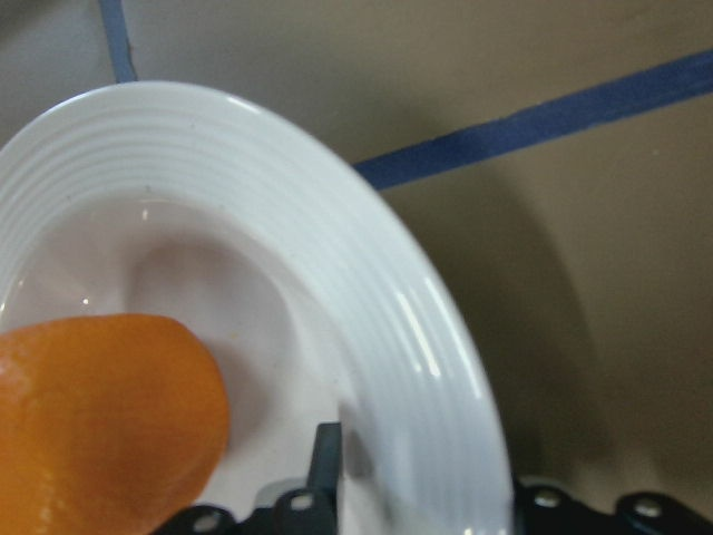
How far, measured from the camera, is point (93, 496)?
0.116 m

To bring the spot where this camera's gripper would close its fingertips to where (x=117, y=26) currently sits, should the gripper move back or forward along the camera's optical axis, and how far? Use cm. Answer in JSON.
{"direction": "forward", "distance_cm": 2.7}

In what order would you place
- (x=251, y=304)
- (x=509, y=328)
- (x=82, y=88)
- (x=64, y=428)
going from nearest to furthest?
(x=64, y=428)
(x=509, y=328)
(x=251, y=304)
(x=82, y=88)

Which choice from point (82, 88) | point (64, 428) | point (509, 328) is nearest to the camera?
point (64, 428)

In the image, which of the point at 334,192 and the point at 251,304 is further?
the point at 251,304

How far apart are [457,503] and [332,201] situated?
74 mm

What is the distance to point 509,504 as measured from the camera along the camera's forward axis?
11.1cm

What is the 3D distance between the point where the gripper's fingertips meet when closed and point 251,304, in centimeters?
6.5

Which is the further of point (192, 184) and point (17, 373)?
point (192, 184)

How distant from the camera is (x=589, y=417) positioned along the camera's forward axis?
0.443 ft

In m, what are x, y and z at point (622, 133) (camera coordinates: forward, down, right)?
(0.126, -0.033, 0.064)

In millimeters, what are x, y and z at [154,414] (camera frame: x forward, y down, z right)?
(135, 38, -53)

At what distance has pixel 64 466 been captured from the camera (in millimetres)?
114

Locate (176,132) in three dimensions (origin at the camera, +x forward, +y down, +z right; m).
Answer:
(0.142, -0.037, -0.050)

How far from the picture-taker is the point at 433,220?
0.480 feet

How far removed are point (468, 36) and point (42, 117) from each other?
127mm

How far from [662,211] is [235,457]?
0.144m

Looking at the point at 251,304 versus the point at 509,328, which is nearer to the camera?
the point at 509,328

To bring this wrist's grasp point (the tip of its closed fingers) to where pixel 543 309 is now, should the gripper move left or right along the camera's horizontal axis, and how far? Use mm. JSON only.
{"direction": "right", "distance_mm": 37}

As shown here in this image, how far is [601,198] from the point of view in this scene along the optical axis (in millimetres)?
129

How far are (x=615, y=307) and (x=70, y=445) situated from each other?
13.4 cm

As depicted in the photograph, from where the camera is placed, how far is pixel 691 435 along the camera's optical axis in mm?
126

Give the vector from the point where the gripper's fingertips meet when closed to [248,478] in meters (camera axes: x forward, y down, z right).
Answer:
(0.009, 0.011, -0.048)

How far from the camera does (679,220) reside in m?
0.123

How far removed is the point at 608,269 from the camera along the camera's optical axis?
13.0cm

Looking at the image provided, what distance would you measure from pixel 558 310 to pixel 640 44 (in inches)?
2.65

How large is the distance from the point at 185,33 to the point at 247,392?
0.400 feet
